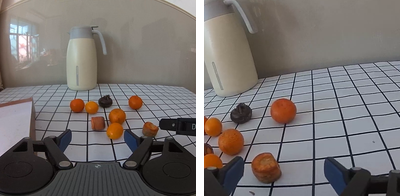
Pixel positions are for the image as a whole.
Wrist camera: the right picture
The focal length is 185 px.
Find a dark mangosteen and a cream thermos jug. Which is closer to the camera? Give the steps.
Dark mangosteen: pixel (240, 113), depth ~ 33.7 cm
Cream thermos jug: pixel (226, 48), depth ~ 42.8 cm
Compare the depths: 33.7 < 42.8
Answer: dark mangosteen
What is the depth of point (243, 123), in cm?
34.6
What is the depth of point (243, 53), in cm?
45.6
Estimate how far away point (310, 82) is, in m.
0.450
